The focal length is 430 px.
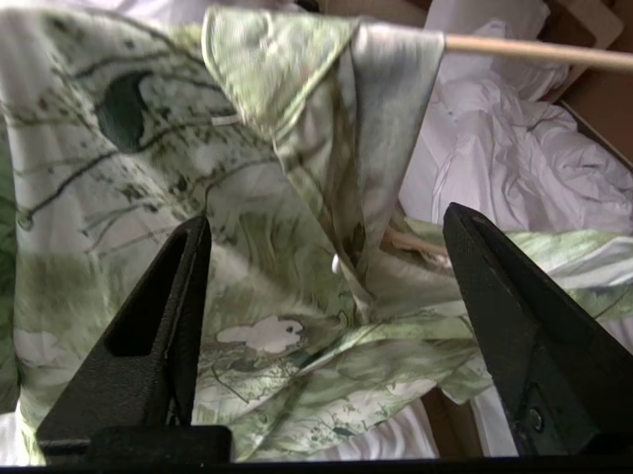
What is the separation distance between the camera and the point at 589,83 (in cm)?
213.3

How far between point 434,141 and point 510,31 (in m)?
0.62

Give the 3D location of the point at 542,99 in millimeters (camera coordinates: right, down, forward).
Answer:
(1043, -639, 2017)

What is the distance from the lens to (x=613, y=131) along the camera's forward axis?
2.00 meters

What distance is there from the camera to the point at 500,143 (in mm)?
1604

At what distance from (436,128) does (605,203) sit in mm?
644

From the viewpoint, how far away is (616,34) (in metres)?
2.02

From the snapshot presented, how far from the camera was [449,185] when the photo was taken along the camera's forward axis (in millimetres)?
1526

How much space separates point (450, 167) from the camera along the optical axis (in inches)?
61.03

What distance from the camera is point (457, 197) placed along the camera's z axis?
146.6 centimetres

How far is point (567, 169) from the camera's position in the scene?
167.6 centimetres

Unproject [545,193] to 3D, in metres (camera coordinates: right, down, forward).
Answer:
(0.862, -0.166, 1.647)

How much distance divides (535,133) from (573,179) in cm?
28.5

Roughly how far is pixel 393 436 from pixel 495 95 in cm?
142.0

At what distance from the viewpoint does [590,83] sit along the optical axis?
6.983 ft

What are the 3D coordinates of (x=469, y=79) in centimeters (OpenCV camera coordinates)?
(61.7, -63.8, 175.4)
